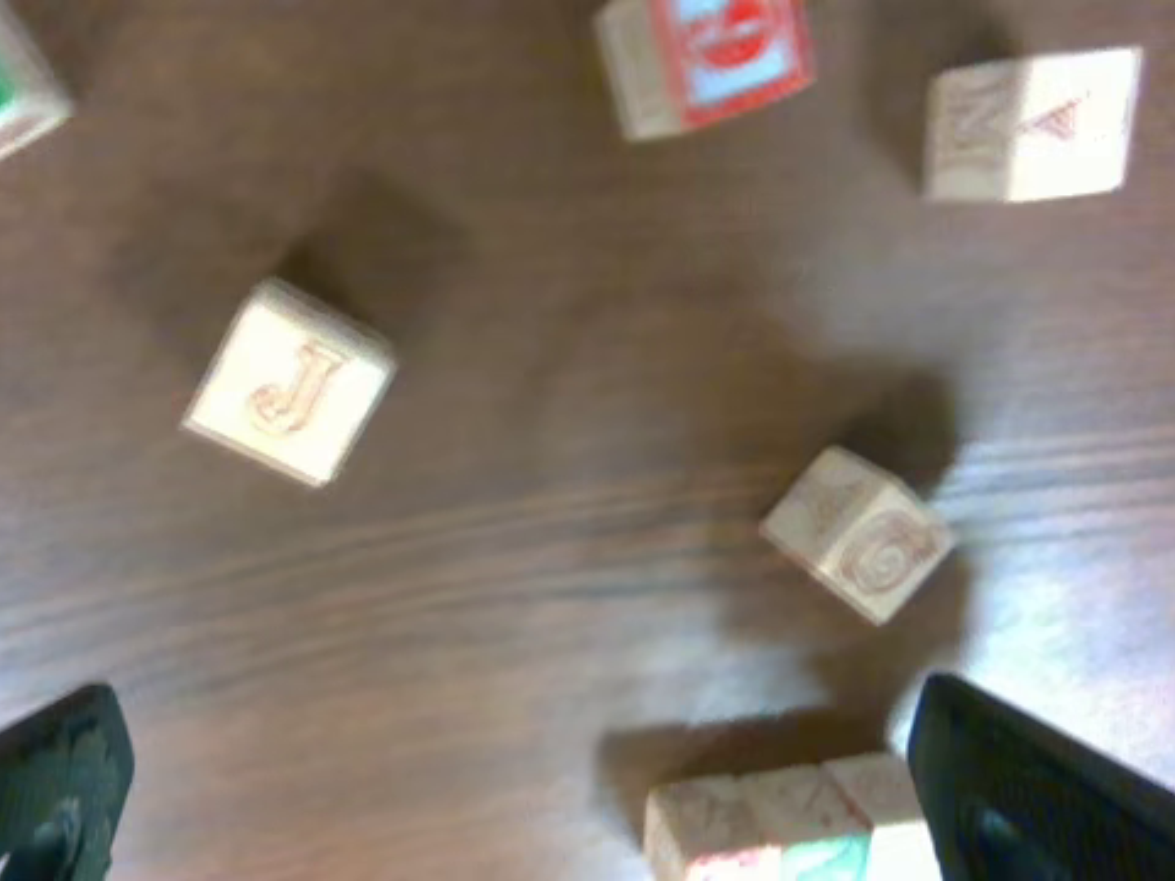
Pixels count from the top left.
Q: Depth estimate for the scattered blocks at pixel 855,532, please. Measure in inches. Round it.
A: ~8 inches
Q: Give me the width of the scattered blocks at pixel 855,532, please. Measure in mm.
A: ~41 millimeters
